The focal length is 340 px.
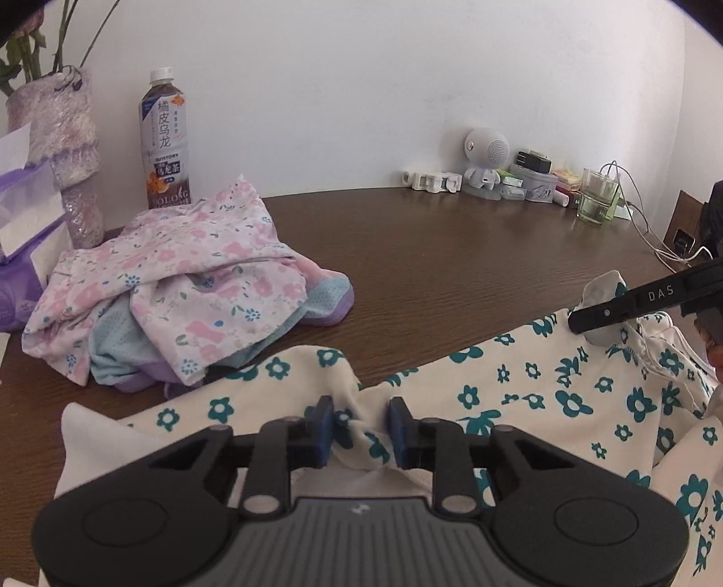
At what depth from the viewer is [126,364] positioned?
0.166m

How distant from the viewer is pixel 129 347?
165mm

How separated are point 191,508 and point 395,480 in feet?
0.349

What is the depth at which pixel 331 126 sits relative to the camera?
45.0 cm

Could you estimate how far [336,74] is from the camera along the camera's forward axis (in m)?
0.397

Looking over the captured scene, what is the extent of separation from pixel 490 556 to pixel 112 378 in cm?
21.3

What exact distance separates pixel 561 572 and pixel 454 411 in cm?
13.9

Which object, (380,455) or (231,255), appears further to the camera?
(231,255)

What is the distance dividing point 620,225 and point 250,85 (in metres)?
0.854

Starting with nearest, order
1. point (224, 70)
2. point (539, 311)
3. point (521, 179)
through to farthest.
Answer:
point (539, 311)
point (224, 70)
point (521, 179)

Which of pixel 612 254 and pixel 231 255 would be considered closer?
pixel 231 255

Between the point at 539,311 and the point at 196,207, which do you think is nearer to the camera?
the point at 539,311

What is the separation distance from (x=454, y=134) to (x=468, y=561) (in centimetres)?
65.2

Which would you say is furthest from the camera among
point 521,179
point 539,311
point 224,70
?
point 521,179

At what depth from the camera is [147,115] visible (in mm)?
281

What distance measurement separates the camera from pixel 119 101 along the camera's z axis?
0.281m

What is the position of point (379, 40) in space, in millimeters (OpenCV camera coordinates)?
(29, -445, 381)

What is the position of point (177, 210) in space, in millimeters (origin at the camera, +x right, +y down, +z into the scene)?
(-213, -134, 331)

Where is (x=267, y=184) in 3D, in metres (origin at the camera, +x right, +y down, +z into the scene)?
(-0.143, -0.215, 0.464)

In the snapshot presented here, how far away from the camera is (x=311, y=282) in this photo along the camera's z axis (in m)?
0.247

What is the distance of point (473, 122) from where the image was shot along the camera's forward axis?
533 mm

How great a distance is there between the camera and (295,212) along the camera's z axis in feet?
1.379

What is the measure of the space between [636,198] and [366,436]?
4.705 ft
